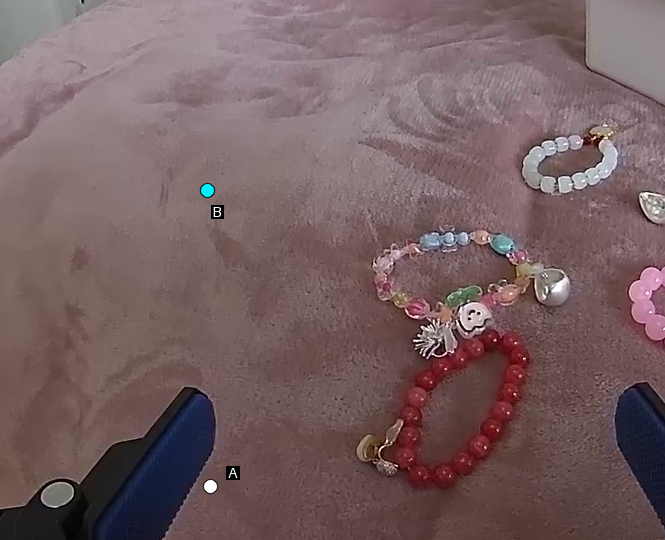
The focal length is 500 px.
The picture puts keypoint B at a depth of 0.336 m.
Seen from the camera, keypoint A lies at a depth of 0.202 m.
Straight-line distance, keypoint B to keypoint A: 0.202 m.
